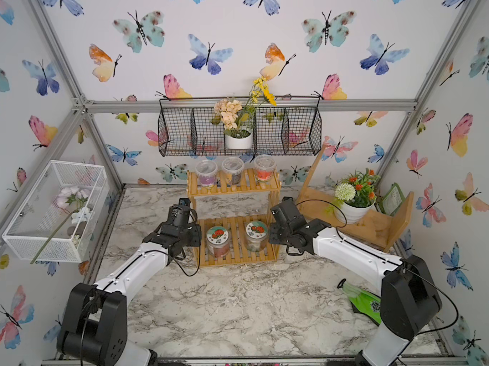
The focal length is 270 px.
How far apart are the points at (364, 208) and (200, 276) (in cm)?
61.8
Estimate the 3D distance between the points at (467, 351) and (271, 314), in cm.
56.7
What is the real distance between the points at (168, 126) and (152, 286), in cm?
58.1
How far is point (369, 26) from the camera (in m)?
0.79
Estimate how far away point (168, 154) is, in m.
0.97
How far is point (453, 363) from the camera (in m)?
0.79
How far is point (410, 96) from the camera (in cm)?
94.9
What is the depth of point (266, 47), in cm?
84.0
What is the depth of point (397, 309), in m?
0.47
